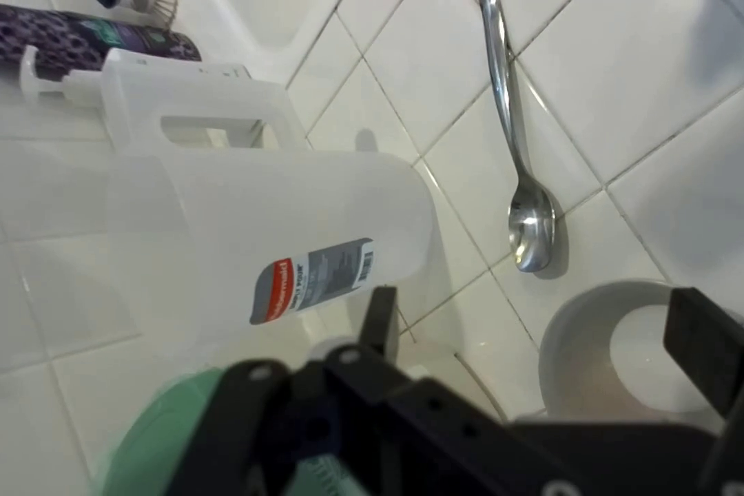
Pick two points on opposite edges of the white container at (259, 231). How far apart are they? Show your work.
Real size ≈ 22.7 cm
Edge pixels: (108, 212), (430, 198)
Size in pixels = √((430 − 108)² + (212 − 198)²) = 322 px
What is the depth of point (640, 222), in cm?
31.8
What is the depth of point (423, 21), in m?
0.40
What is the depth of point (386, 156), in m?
0.43
